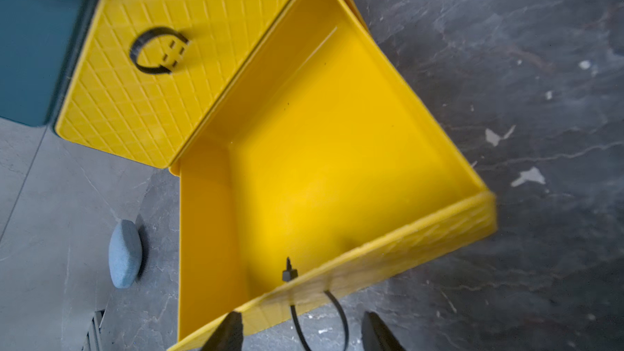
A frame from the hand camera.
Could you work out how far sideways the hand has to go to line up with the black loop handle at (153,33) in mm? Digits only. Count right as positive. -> -84
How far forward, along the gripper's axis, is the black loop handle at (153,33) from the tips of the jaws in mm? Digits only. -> 86
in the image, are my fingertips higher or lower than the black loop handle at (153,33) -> lower
